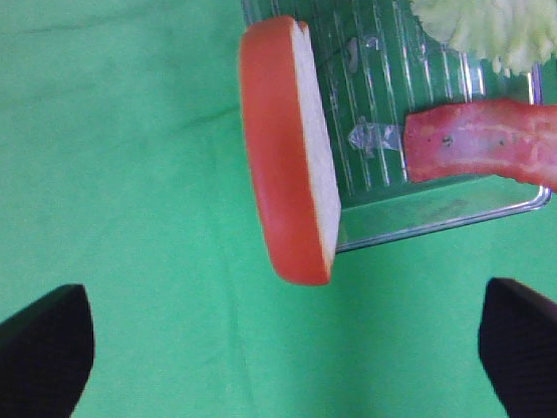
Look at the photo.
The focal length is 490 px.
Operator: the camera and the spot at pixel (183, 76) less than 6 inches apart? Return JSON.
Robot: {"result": false}
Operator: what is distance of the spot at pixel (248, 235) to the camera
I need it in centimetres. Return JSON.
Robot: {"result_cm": 30.7}
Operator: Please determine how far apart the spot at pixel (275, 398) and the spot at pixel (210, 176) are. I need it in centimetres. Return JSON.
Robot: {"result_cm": 15.7}
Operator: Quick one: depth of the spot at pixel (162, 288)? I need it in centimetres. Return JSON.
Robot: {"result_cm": 31.6}
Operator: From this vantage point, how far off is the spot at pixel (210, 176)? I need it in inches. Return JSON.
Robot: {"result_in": 11.7}
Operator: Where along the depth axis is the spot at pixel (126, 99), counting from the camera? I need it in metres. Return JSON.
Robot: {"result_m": 0.285}
